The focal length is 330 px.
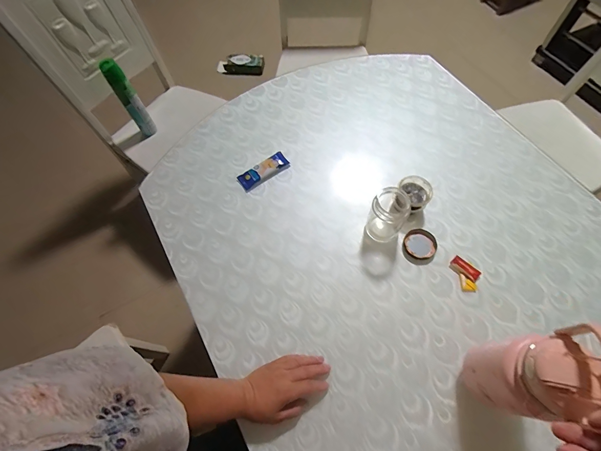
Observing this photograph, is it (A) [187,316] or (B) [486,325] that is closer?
(B) [486,325]

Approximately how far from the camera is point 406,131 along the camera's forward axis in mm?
804

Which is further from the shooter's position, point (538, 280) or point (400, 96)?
point (400, 96)

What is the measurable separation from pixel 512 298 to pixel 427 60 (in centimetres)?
67.7

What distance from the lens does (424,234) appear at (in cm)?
66.3

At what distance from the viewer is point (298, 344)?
0.583 m

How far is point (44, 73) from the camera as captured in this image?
3.778 feet

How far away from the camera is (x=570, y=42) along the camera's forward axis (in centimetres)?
176.8

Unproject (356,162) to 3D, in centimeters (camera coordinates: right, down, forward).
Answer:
(13.3, -15.1, 77.7)

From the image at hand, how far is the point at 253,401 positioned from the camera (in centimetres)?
49.3

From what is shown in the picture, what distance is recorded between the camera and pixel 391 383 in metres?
0.555

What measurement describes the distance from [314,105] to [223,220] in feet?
1.313

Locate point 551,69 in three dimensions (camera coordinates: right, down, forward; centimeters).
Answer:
(150.9, -93.7, 195.5)

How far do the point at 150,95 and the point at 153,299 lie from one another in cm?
88.5

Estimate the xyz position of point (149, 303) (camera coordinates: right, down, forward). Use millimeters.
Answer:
(-657, 340, 1419)

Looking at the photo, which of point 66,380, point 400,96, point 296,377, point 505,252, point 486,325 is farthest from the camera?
point 400,96

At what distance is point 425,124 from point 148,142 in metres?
1.038

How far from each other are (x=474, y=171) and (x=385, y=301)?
1.293 feet

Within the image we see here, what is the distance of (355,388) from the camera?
1.811 feet

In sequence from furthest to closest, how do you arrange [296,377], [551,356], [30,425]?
[296,377] → [551,356] → [30,425]

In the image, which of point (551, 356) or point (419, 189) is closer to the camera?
point (551, 356)

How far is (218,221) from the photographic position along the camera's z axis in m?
0.697

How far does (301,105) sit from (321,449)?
75.6 cm
